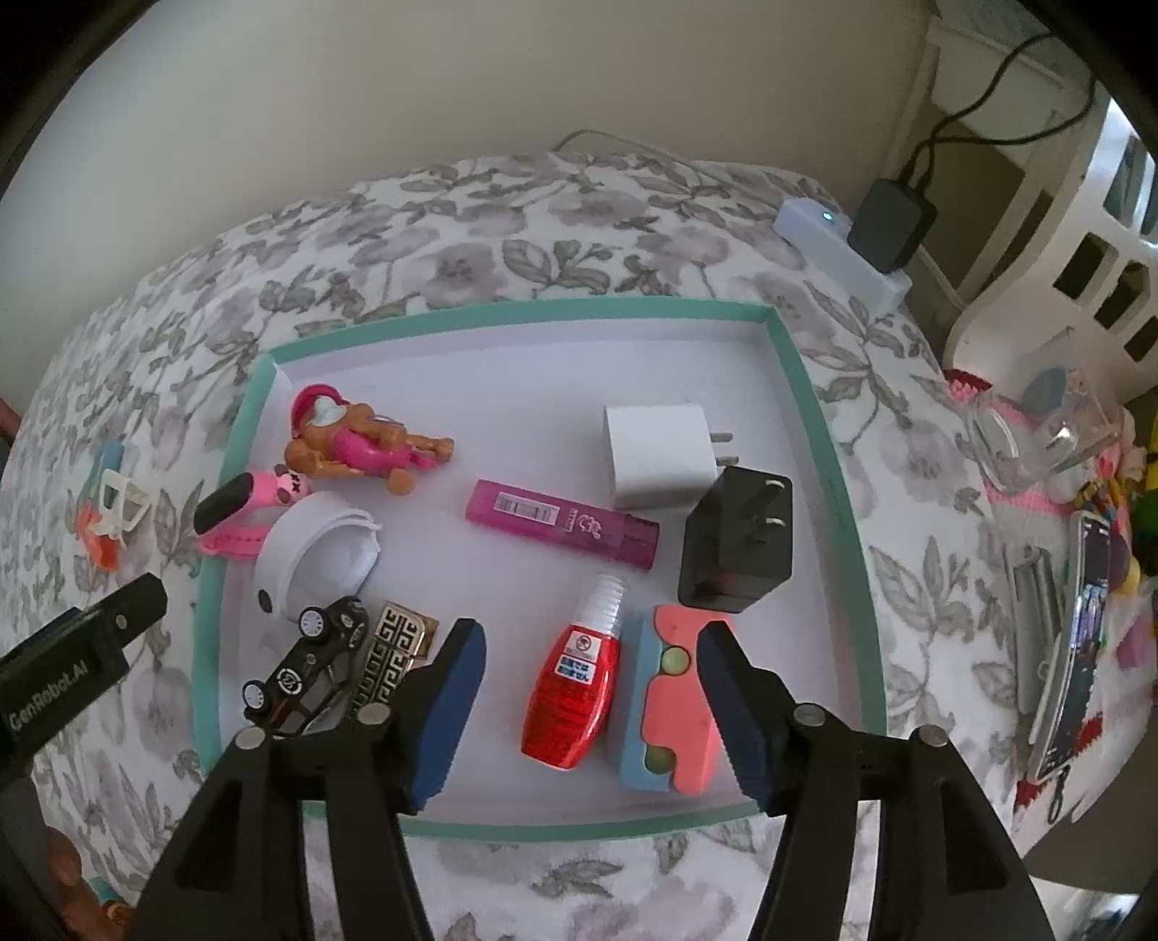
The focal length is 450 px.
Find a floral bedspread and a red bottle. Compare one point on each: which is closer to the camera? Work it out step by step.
Floral bedspread: at (507, 247), depth ≈ 26.3 cm
Red bottle: at (572, 695), depth ≈ 14.3 cm
Compare the depths: 14.3 < 26.3
Answer: red bottle
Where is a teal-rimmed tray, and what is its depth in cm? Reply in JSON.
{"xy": [826, 464], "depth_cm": 17.9}
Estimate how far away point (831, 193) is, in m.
0.371
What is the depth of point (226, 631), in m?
0.158
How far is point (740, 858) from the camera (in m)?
0.136
